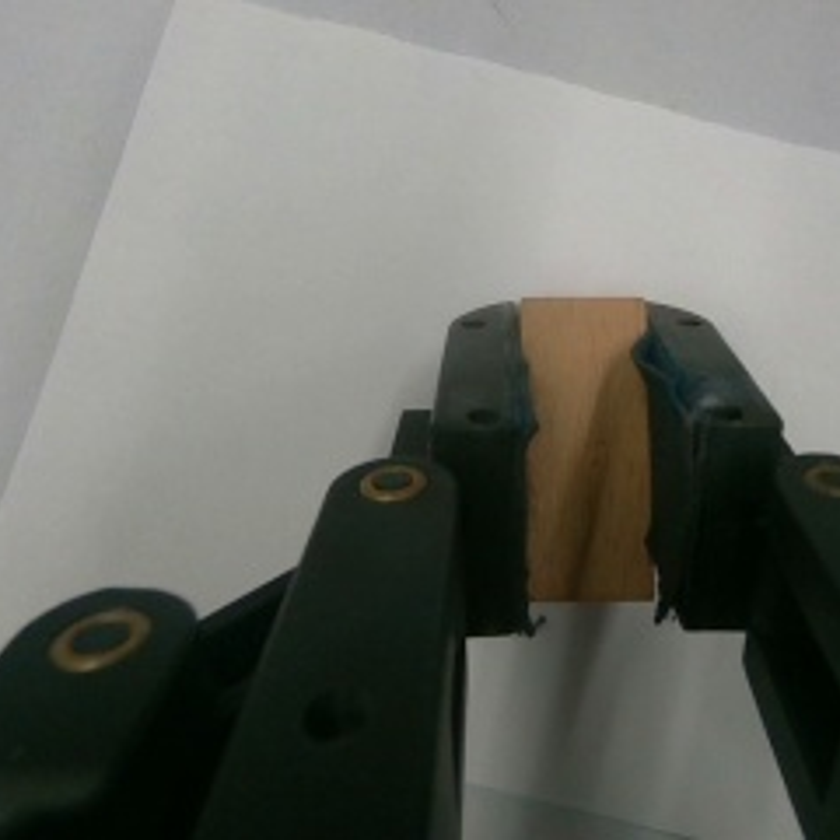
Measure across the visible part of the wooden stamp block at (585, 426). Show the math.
Real span ≈ 3.9 cm
Edge pixels: (582, 297), (591, 598)
Span in the image = √((591 - 582)² + (598 - 297)²) = 301 px
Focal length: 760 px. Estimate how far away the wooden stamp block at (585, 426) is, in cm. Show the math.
Distance from the camera = focal length × real span / span in the image = 760 × 3.9 / 301 = 9.8 cm
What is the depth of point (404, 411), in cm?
10.6
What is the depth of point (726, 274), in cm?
11.5
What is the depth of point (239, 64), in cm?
11.6
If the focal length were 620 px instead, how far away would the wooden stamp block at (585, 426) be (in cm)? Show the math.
Distance from the camera = focal length × real span / span in the image = 620 × 3.9 / 301 = 8.0 cm
